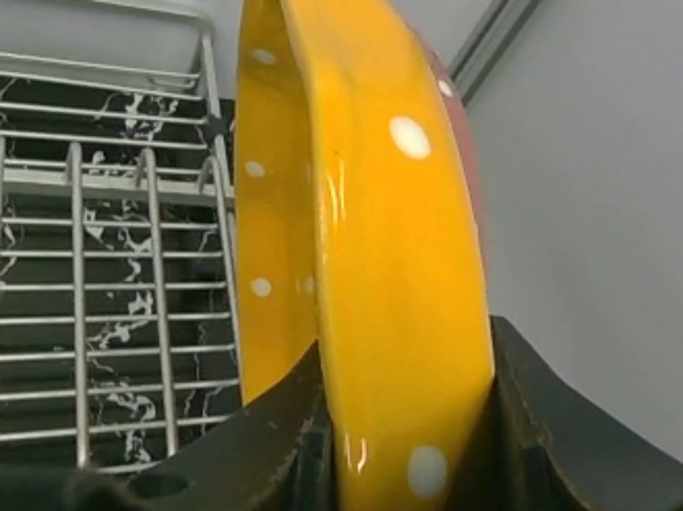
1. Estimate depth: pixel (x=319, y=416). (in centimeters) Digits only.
9.7
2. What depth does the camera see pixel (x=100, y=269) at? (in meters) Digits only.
0.586
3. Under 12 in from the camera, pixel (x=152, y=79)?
no
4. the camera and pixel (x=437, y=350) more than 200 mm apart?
no
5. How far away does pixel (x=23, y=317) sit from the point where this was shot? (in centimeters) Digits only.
55.0
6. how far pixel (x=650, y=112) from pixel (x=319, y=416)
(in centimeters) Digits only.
48.2
